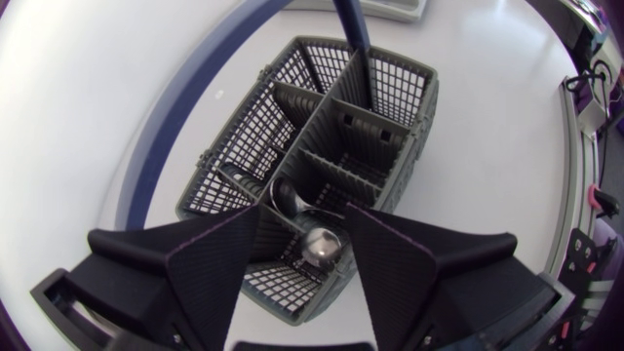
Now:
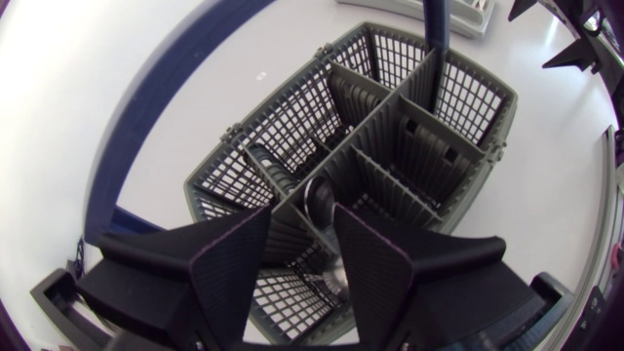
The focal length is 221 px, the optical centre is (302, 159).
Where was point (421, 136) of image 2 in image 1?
[357, 126]
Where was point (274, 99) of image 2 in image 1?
[232, 123]
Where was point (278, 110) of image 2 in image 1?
[237, 131]
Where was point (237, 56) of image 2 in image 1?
hidden
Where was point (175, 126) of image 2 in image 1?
hidden
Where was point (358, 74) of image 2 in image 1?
[296, 86]
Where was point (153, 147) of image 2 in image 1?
hidden
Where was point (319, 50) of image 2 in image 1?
[261, 72]
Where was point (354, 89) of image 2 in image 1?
[296, 99]
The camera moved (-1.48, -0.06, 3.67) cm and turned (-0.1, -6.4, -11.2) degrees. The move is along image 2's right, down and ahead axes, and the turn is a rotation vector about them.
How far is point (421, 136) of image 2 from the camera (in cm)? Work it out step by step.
Same point in image 1: (357, 126)
Lens distortion: too large to triangulate
Depth by eye ≈ 14.1 cm
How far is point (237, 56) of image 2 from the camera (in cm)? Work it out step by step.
Same point in image 1: hidden, so can't triangulate
Depth by eye ≈ 44.3 cm
